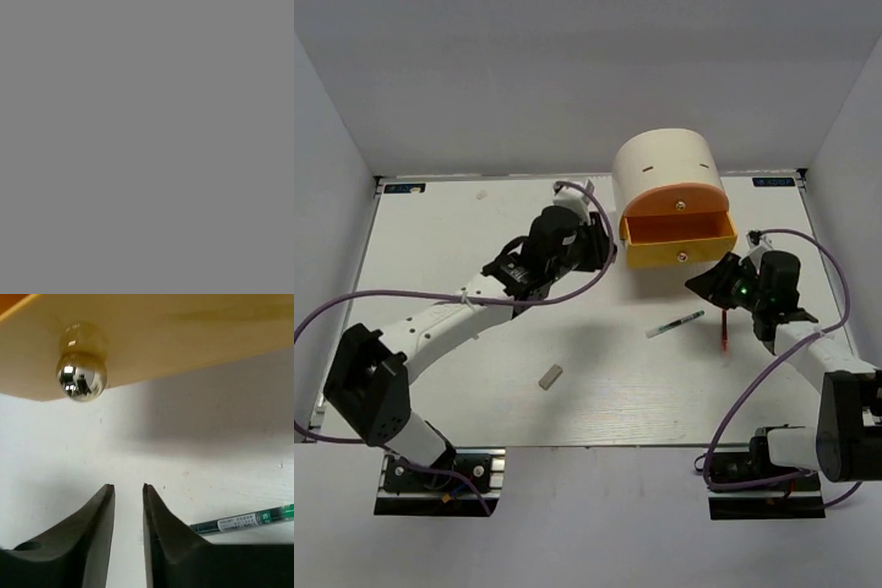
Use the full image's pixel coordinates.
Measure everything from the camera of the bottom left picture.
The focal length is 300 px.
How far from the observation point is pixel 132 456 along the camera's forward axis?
0.300 metres

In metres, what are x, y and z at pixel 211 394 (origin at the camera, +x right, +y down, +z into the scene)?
(0.052, -0.037, 0.248)

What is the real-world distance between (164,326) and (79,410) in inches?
10.74

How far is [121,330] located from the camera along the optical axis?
0.379ft

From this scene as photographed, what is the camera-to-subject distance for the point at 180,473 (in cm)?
25.9

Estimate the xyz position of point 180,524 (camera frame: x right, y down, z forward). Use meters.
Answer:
(0.011, 0.026, 0.094)

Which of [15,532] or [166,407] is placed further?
[15,532]

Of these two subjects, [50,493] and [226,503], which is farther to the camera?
[50,493]

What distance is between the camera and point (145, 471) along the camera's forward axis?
286 millimetres

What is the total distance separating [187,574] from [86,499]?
32.3 cm

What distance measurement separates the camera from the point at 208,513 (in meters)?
0.237

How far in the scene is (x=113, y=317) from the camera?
0.107 meters

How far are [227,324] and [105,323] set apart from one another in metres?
0.044

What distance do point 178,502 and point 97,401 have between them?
15.7cm

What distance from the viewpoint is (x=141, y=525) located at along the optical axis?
282 millimetres

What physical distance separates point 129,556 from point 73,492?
4.47 inches

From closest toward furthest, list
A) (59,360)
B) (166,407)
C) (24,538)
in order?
(59,360) < (166,407) < (24,538)

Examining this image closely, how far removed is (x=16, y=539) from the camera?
0.445m

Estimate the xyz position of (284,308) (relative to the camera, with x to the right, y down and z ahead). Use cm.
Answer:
(4.4, -4.2, 9.8)

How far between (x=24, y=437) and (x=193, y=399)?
0.992 ft

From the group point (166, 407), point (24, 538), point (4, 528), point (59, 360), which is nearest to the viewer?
point (59, 360)

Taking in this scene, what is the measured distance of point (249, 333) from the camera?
0.114 metres

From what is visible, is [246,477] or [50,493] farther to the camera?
[50,493]
